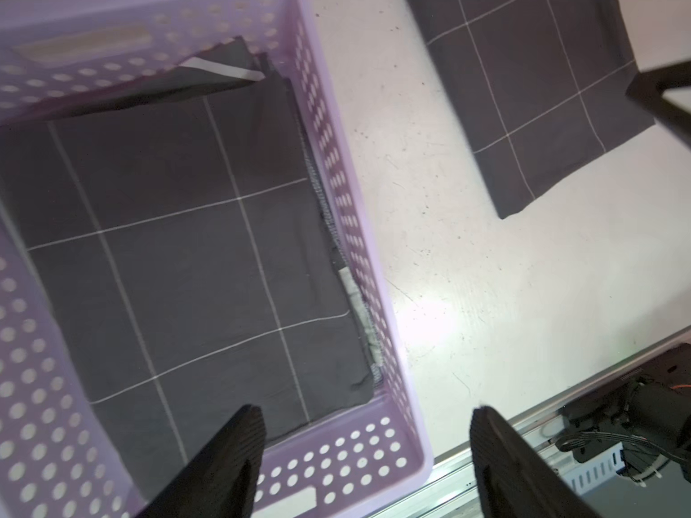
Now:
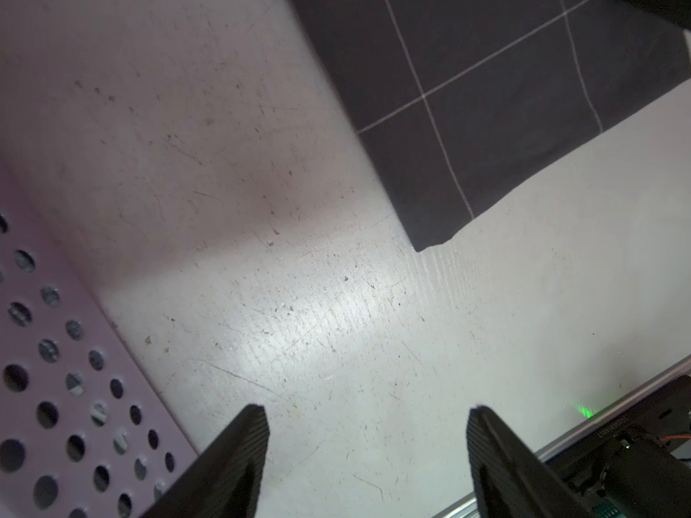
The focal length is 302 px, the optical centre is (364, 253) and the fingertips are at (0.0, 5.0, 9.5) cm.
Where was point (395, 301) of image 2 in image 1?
[484, 255]
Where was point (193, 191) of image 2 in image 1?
[392, 182]
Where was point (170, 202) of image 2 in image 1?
[381, 186]
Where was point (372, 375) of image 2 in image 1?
[468, 303]
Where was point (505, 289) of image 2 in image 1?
[551, 254]
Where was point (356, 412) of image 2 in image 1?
[457, 325]
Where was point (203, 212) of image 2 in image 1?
[395, 192]
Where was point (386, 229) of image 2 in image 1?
[483, 209]
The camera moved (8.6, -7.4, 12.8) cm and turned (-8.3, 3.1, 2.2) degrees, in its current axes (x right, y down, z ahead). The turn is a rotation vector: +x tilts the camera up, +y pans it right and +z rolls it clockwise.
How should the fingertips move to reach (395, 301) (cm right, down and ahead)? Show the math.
In image 1: (484, 255)
Lens distortion: small
Without the rotation = (484, 255) rotated by (8.3, -3.1, -2.2) degrees = (466, 207)
Disparity in y = 207 - 301 = -94 px
Pixels from centre = 207 - 253 = -46 px
Depth = (focal length × move down - pixels from centre × move ahead) / disparity = (302 × (-7.4) - (-46) × 12.8) / (-94) = (-2234.8 - (-588.8)) / (-94) = -1646 / (-94) = 17.5 cm
Right of the camera ≈ 1.8 cm
Down from the camera ≈ 2.6 cm
From the fingertips = (right, down, depth) - fingertips = (1.8, 2.6, 17.5) - (0.0, 5.0, 9.5) = (1.8, -2.4, 8.0) cm
Would closing now pinch that exact spot? no
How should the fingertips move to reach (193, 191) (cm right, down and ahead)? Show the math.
In image 1: (392, 182)
Lens distortion: small
Without the rotation = (392, 182) rotated by (8.3, -3.1, -2.2) degrees = (373, 133)
Disparity in x = 373 - 193 = 180 px
Pixels from centre = 373 - 364 = 9 px
Depth = (focal length × move right - pixels from centre × move ahead) / disparity = (302 × 8.6 - 9 × 12.8) / 180 = (2597.2 - 115.2) / 180 = 2482 / 180 = 13.8 cm
Right of the camera = (x - centre x) × depth / focal length = (193 - 364) × 13.8 / 302 = -7.8 cm
Down from the camera = (y - centre y) × depth / focal length = (191 - 253) × 13.8 / 302 = -2.8 cm
From the fingertips = (right, down, depth) - fingertips = (-7.8, -2.8, 13.8) - (0.0, 5.0, 9.5) = (-7.8, -7.8, 4.3) cm
Would closing now pinch that exact spot? no
